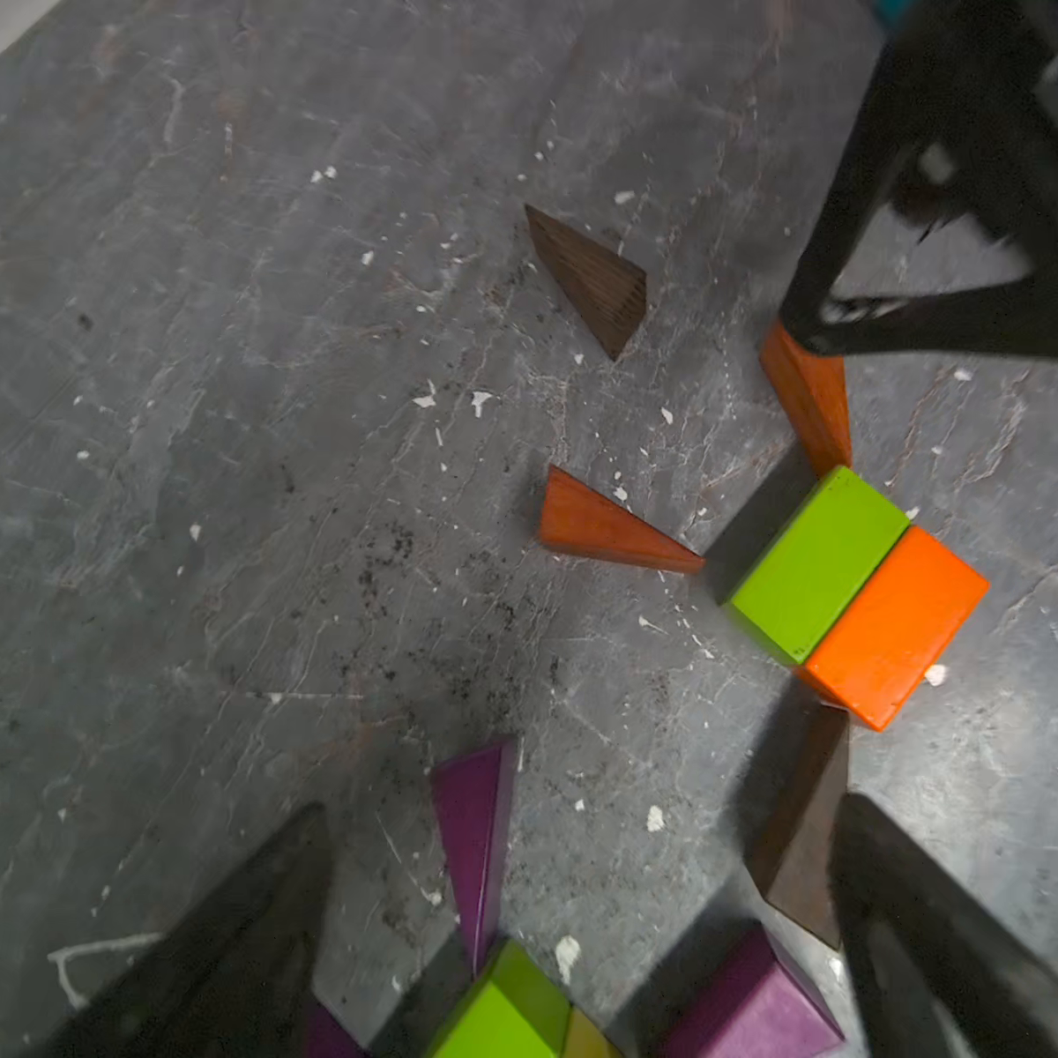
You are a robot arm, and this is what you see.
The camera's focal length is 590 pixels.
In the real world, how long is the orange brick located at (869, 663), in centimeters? 5.9 cm
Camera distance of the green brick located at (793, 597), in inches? 7.6 in
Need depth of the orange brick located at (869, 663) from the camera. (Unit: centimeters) 18.7 cm
